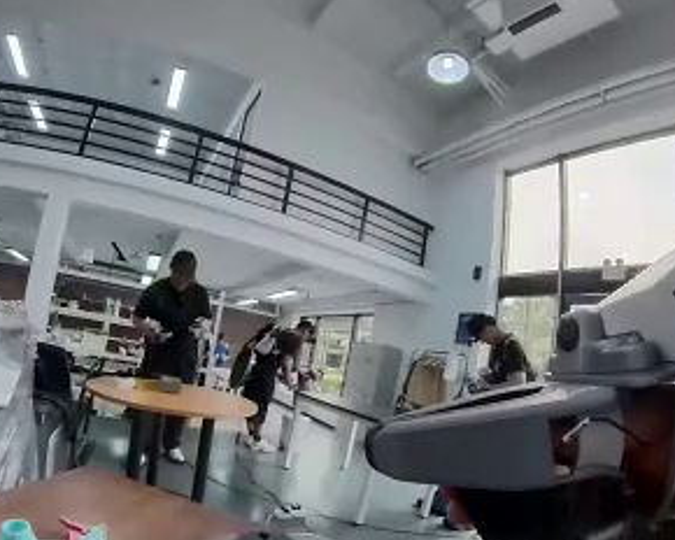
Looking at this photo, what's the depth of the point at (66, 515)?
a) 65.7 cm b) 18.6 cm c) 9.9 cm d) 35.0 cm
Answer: d
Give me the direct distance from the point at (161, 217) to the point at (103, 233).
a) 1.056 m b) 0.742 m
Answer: a
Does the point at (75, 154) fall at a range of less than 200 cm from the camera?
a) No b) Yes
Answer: a
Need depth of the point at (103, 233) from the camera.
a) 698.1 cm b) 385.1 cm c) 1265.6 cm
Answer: b
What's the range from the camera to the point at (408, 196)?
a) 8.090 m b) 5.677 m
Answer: b
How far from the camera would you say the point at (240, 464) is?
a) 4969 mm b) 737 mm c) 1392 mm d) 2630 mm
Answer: d
